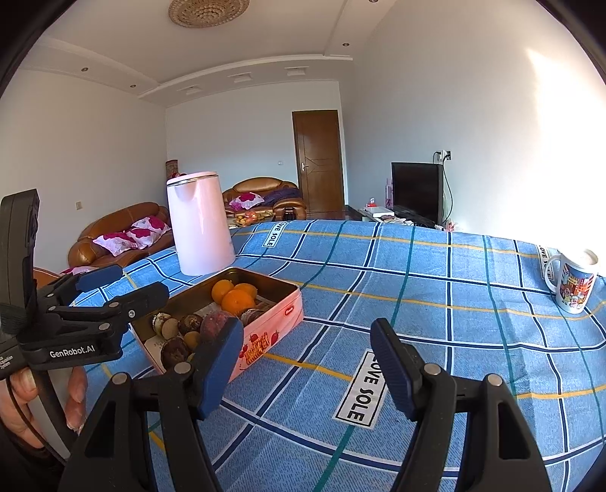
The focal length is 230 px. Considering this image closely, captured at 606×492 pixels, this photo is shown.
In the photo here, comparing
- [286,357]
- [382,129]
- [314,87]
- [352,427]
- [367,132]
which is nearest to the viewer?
[352,427]

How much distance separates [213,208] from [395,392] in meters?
0.47

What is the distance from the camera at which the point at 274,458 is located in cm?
13.1

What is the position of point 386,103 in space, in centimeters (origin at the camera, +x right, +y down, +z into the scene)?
(91.9, -180.0, 209.8)

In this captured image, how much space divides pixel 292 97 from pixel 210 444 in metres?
4.76

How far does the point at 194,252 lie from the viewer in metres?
0.46

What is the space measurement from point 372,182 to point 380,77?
1499 mm

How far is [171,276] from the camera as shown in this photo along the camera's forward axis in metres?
0.47

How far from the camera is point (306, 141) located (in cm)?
403.2

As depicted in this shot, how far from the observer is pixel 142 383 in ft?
0.21

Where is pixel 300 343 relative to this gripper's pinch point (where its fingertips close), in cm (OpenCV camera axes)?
(-0.7, 6.1, 13.3)

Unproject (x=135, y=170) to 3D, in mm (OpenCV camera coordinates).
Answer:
(-2760, -1457, 2822)

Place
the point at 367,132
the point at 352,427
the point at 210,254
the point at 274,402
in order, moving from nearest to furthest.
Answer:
the point at 352,427
the point at 274,402
the point at 210,254
the point at 367,132

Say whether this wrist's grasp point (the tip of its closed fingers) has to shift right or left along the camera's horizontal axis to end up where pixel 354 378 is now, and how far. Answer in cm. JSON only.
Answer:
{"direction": "right", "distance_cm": 4.7}

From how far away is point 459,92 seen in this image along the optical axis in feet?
3.24

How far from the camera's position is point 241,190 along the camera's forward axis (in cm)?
379.9

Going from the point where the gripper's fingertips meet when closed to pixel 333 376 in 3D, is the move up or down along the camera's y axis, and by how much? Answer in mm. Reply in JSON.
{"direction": "down", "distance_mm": 79}

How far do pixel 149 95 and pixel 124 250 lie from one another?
3010mm

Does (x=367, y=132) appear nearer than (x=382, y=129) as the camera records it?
No

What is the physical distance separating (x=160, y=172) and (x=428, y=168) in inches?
169.09

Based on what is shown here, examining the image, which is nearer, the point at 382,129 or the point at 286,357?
the point at 286,357

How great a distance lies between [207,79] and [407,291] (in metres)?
4.32

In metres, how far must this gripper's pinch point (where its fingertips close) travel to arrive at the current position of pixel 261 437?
0.12

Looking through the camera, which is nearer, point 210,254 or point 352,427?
point 352,427

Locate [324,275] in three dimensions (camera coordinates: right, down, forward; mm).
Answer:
(33, 27, 420)

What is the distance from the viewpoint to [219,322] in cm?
23.8

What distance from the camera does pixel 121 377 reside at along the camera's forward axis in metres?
0.06
